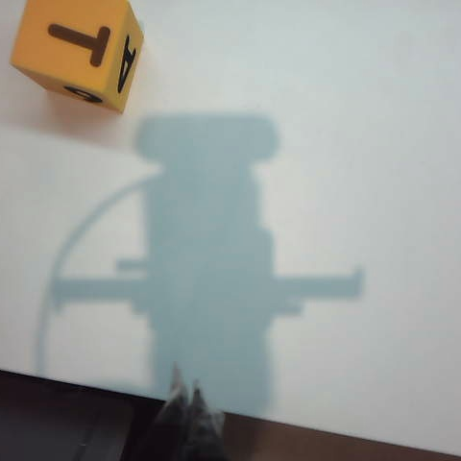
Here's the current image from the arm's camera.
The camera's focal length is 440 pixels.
[request] Please say distance from gripper finger tip until the yellow-orange block at pixel column 77, row 47. Give it in inches. Use a full sentence.
[reply] The straight-line distance between the gripper tips and the yellow-orange block at pixel column 77, row 47 is 7.8 inches.
